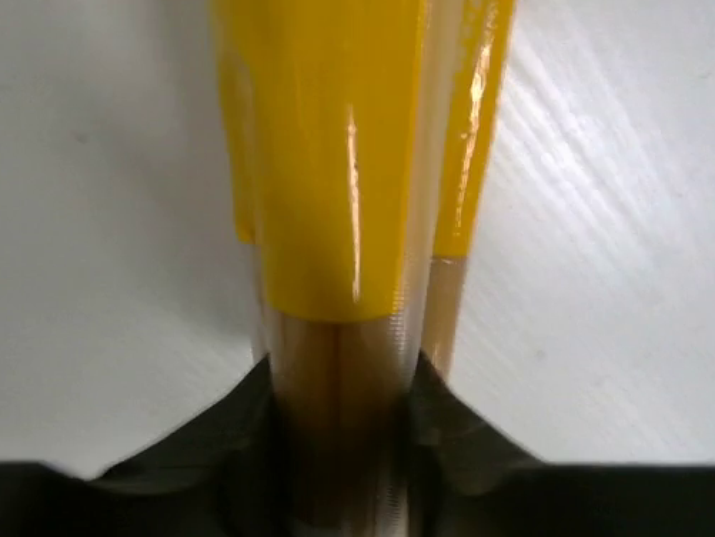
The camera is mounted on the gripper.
(1) how about point (x=113, y=120), is it farther than 25 cm from the camera
(Y/N)
Solution: N
(2) depth of point (x=251, y=476)
Solution: ~7.9 cm
(3) Which is farther away in this picture, point (x=320, y=193) or point (x=206, y=382)?
Solution: point (x=206, y=382)
(4) Which is farther out, point (x=113, y=53) or point (x=351, y=227)?
Solution: point (x=113, y=53)
(5) i need the depth for point (x=126, y=133)
Solution: ~13.0 cm
(6) distance point (x=320, y=193) and point (x=113, y=53)
Solution: ~6.7 cm
